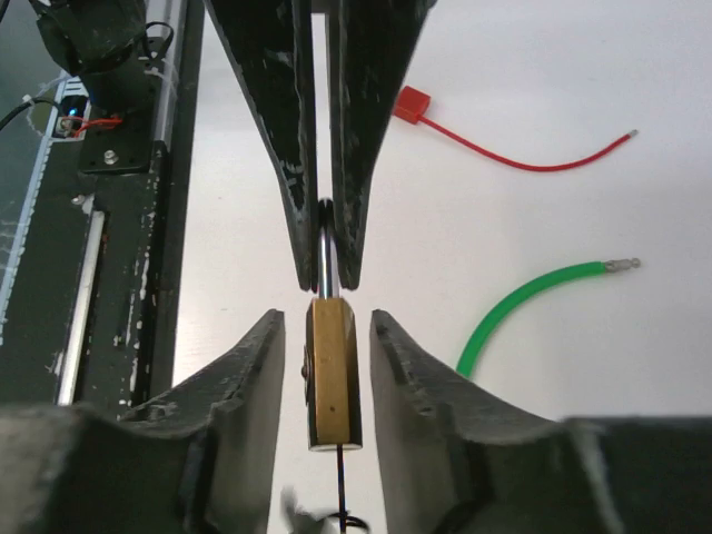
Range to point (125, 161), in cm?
Approximately 46.8 cm.

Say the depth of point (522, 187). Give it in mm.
It's about 479 mm away.

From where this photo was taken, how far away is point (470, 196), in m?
The camera is 0.473 m from point (470, 196).

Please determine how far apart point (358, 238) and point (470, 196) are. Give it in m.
That's roughly 0.376 m.

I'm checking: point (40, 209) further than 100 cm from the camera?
nope

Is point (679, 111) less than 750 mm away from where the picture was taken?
yep

